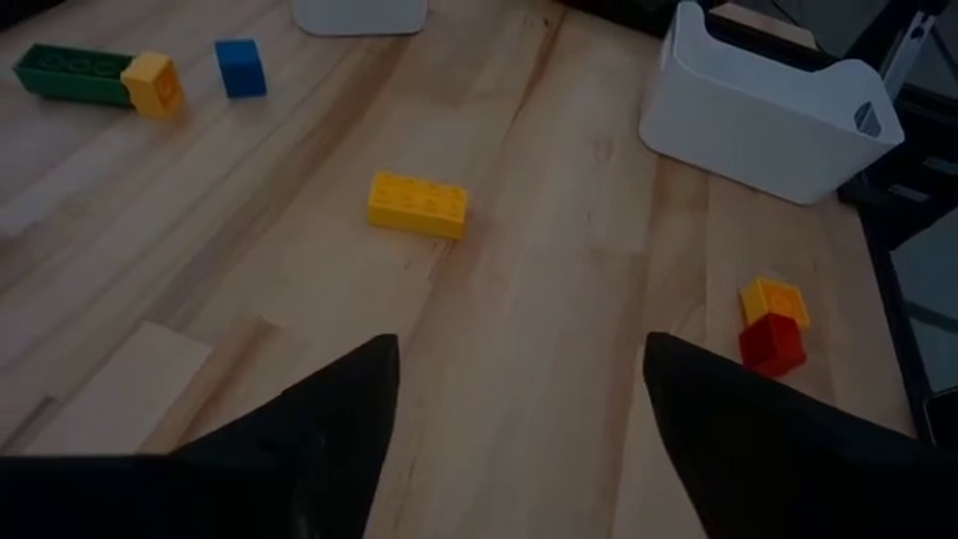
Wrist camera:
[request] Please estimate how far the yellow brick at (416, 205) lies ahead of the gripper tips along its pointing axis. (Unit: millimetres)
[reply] 222
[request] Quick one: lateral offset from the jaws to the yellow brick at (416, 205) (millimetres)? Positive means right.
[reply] -55
